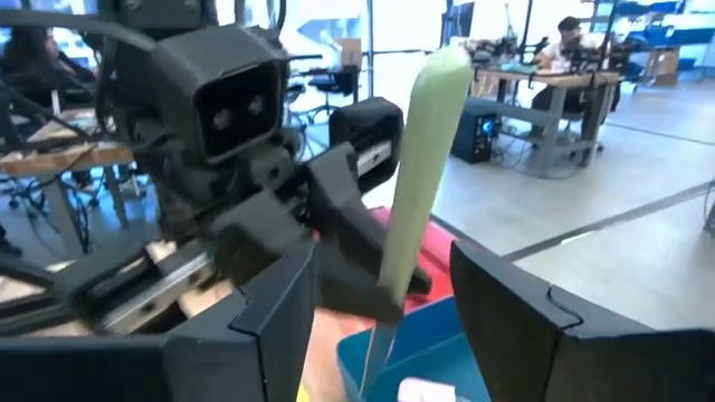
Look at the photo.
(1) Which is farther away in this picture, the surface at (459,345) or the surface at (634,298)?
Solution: The surface at (634,298)
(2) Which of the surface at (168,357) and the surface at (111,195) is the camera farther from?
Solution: The surface at (111,195)
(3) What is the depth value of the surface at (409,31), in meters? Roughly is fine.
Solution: 4.7 metres
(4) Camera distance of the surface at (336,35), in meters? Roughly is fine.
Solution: 4.5 metres
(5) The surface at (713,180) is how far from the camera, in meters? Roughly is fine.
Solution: 3.0 metres
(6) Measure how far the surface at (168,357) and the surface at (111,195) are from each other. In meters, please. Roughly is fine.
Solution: 3.1 metres
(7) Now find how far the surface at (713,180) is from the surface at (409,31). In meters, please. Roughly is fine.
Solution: 3.5 metres
